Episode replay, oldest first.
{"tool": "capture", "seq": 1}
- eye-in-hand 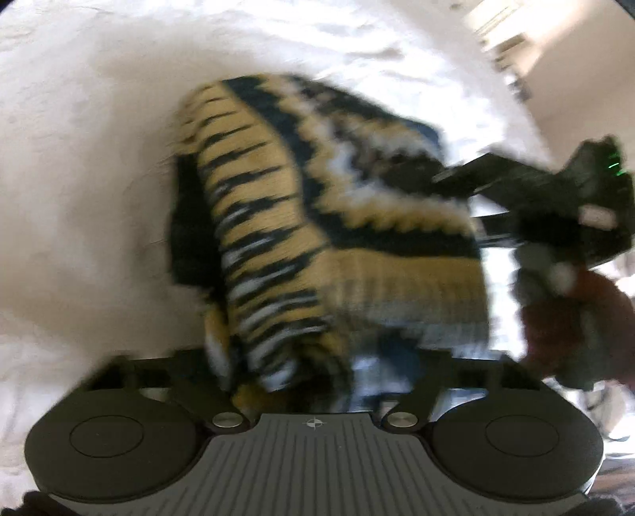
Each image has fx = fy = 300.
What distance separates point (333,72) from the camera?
About 185 mm.

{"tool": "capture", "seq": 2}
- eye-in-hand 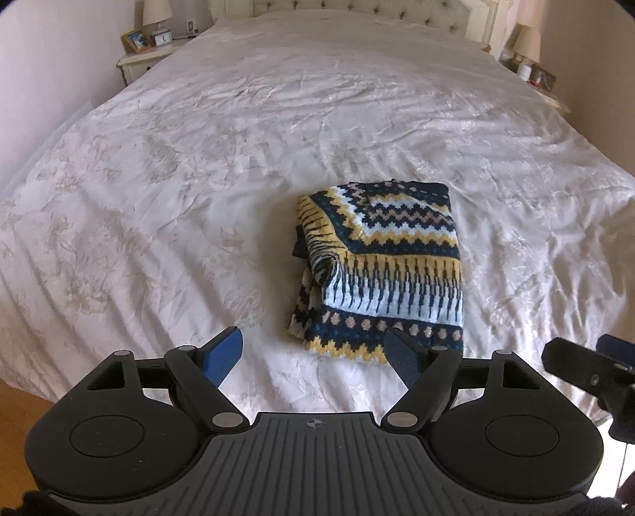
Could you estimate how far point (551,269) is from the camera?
About 320 mm.

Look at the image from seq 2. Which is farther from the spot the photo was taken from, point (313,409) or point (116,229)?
Point (116,229).

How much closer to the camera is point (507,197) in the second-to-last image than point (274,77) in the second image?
465 mm.

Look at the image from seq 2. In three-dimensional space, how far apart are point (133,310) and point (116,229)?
About 128 mm.

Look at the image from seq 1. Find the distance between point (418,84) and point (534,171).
About 218 mm.

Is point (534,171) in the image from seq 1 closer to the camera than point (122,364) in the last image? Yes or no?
No.

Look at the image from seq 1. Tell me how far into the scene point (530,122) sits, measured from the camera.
About 852 mm.

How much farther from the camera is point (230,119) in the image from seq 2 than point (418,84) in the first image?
197 mm.

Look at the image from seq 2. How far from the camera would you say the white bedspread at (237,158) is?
About 405 mm.

